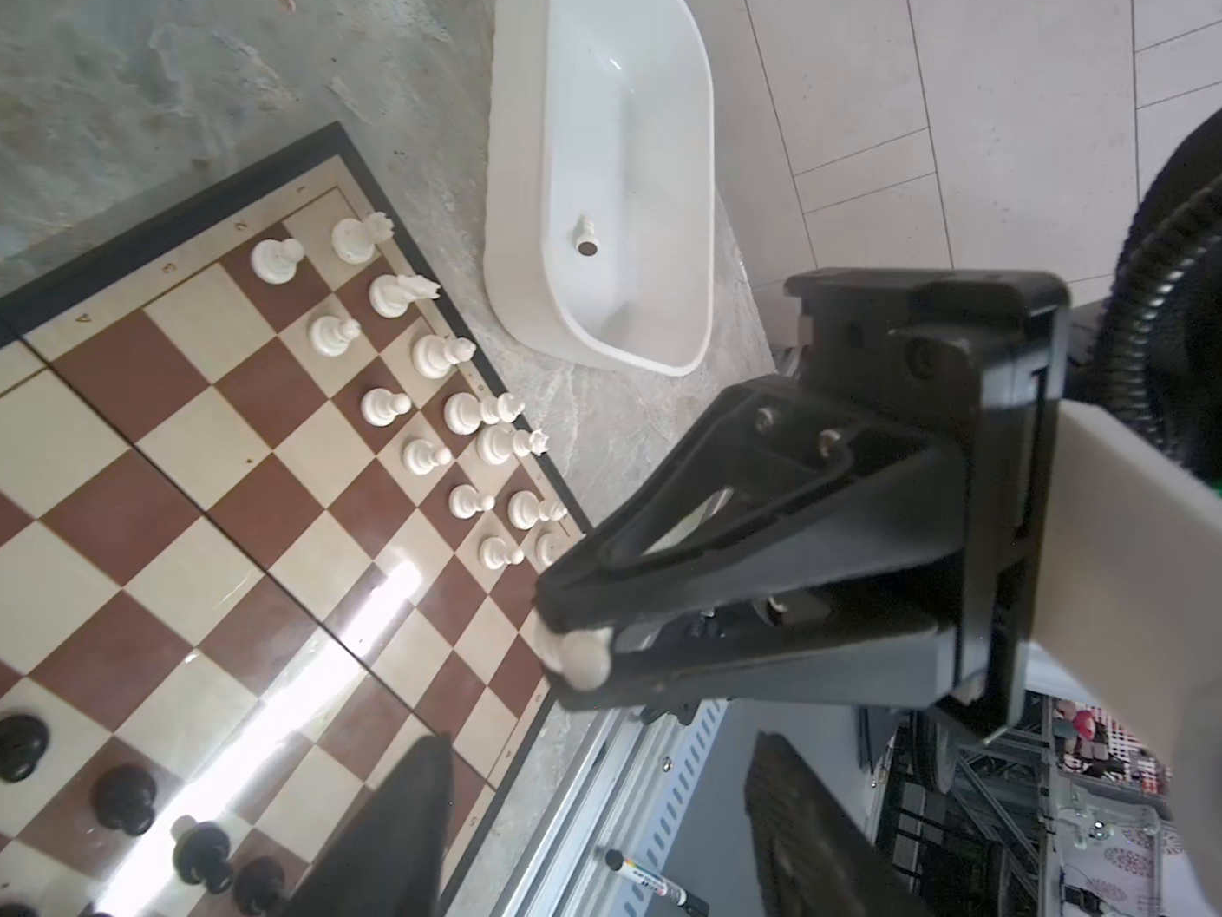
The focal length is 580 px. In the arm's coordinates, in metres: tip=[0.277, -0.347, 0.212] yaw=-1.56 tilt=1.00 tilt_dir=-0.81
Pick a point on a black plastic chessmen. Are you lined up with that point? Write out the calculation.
Black plastic chessmen: at (13, 745)
Spot straight below the gripper: (210, 635)
Gap right in the picture ≈ -0.050 m
Gap up in the picture ≈ -0.022 m
Picture right, in the arm's axes = (cos(yaw), sin(yaw)) = (cos(-1.56), sin(-1.56)) = (0.011, -1.000)
Picture up, in the arm's axes = (-sin(yaw), cos(yaw)) = (1.000, 0.011)
Move = gap right × picture right + gap up × picture up = -0.050 × (0.011, -1.000) + (-0.022) × (1.000, 0.011) = (-0.023, 0.050) m
Goal = tip + move = (0.277, -0.347) + (-0.023, 0.050) = (0.254, -0.297) m
Distance to move = √((-0.023)² + 0.050²) = 0.055 m
Lined up (within 0.02 m)? 0.055 ≥ 0.02, so no
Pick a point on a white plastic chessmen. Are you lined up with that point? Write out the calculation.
White plastic chessmen: at (395, 290)
Spot straight below the gripper: (210, 635)
Gap right in the picture ≈ 0.053 m
Gap up in the picture ≈ 0.132 m
Picture right, in the arm's axes = (cos(yaw), sin(yaw)) = (cos(-1.56), sin(-1.56)) = (0.011, -1.000)
Picture up, in the arm's axes = (-sin(yaw), cos(yaw)) = (1.000, 0.011)
Move = gap right × picture right + gap up × picture up = 0.053 × (0.011, -1.000) + 0.132 × (1.000, 0.011) = (0.133, -0.052) m
Goal = tip + move = (0.277, -0.347) + (0.133, -0.052) = (0.410, -0.399) m
Distance to move = √(0.133² + (-0.052)²) = 0.143 m
Lined up (within 0.02 m)? 0.143 ≥ 0.02, so no
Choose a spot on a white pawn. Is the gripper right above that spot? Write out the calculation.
White pawn: at (273, 257)
Spot straight below the gripper: (210, 635)
Gap right in the picture ≈ 0.006 m
Gap up in the picture ≈ 0.135 m
Picture right, in the arm's axes = (cos(yaw), sin(yaw)) = (cos(-1.56), sin(-1.56)) = (0.011, -1.000)
Picture up, in the arm's axes = (-sin(yaw), cos(yaw)) = (1.000, 0.011)
Move = gap right × picture right + gap up × picture up = 0.006 × (0.011, -1.000) + 0.135 × (1.000, 0.011) = (0.135, -0.005) m
Goal = tip + move = (0.277, -0.347) + (0.135, -0.005) = (0.412, -0.352) m
Distance to move = √(0.135² + (-0.005)²) = 0.135 m
Lined up (within 0.02 m)? 0.135 ≥ 0.02, so no
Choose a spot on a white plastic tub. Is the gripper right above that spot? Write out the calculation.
White plastic tub: at (603, 105)
Spot straight below the gripper: (210, 635)
Gap right in the picture ≈ 0.223 m
Gap up in the picture ≈ 0.321 m
Picture right, in the arm's axes = (cos(yaw), sin(yaw)) = (cos(-1.56), sin(-1.56)) = (0.011, -1.000)
Picture up, in the arm's axes = (-sin(yaw), cos(yaw)) = (1.000, 0.011)
Move = gap right × picture right + gap up × picture up = 0.223 × (0.011, -1.000) + 0.321 × (1.000, 0.011) = (0.323, -0.219) m
Goal = tip + move = (0.277, -0.347) + (0.323, -0.219) = (0.600, -0.566) m
Distance to move = √(0.323² + (-0.219)²) = 0.390 m
Lined up (within 0.02 m)? 0.390 ≥ 0.02, so no
